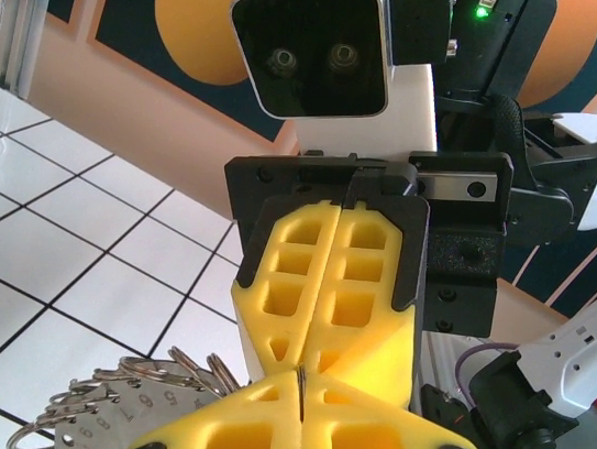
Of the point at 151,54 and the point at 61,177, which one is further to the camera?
the point at 151,54

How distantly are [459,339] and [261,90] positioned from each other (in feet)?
2.29

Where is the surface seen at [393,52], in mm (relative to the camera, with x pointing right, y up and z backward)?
(28, 51, -130)

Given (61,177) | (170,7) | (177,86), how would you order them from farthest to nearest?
(177,86) → (170,7) → (61,177)

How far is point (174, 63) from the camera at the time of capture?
0.66 metres

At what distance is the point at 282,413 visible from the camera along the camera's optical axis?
2.86 inches

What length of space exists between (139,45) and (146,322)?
438 millimetres

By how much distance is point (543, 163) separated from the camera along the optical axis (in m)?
0.23

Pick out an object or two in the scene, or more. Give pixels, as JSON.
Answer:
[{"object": "bunched rings", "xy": [141, 382]}]

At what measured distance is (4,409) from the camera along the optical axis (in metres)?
0.30

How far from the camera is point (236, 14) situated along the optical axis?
12.2 cm

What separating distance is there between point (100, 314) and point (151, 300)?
57 mm

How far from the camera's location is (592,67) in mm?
586

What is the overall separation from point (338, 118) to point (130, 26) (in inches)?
23.85

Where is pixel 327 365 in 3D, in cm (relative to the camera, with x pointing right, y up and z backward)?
(0.7, -3.4, -10.3)

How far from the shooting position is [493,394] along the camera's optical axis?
1.419ft

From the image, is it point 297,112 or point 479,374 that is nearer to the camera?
point 297,112

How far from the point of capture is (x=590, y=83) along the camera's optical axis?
1.949 ft
